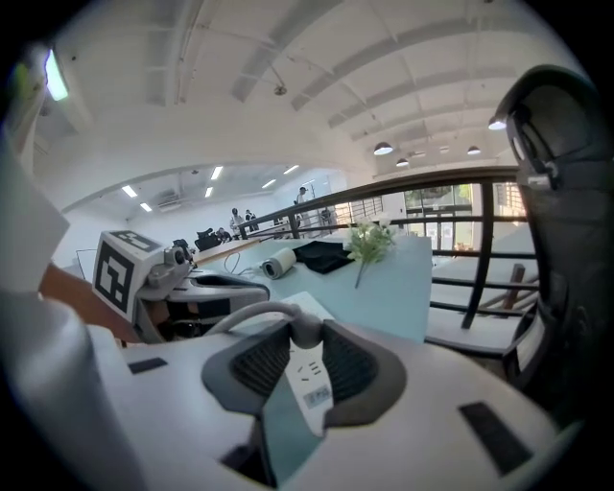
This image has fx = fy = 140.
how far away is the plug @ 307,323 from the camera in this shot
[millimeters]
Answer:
Around 97 mm.
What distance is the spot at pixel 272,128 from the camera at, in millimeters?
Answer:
Around 2668 mm.
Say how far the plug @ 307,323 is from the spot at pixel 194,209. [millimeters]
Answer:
Around 6996 mm.
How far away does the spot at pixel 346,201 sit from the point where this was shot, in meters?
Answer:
Around 0.942 m.
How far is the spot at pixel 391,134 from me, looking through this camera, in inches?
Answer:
Around 177.9 in.
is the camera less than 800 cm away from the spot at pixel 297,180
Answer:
Yes.
